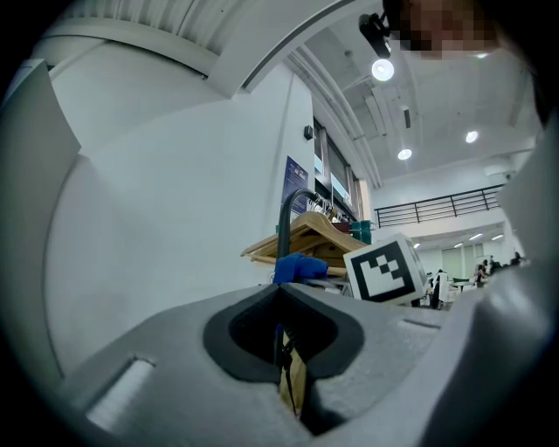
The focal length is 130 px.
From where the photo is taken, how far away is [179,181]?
0.491 meters

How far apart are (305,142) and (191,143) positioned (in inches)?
47.19

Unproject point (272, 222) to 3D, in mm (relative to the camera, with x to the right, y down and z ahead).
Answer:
(-50, 0, 840)

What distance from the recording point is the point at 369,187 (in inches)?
185.44

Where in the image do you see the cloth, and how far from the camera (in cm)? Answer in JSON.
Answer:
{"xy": [301, 267], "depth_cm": 18.7}

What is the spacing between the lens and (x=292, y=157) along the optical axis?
110.4 cm

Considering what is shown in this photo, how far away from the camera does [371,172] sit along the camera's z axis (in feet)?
14.269

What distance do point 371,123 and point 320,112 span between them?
1.907 m

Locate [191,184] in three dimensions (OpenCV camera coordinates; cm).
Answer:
(-40.7, -17.4, 53.1)

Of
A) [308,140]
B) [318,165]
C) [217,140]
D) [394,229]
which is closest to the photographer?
[217,140]

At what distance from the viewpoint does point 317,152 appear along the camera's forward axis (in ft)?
8.299

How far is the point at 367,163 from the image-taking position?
13.187 feet

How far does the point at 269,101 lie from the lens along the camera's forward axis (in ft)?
3.322

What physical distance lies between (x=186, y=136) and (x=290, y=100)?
1482mm

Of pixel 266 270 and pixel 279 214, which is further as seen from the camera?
pixel 279 214

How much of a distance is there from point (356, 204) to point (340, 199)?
193.4 centimetres

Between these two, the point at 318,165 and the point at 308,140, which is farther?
the point at 318,165

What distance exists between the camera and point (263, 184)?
83.4cm
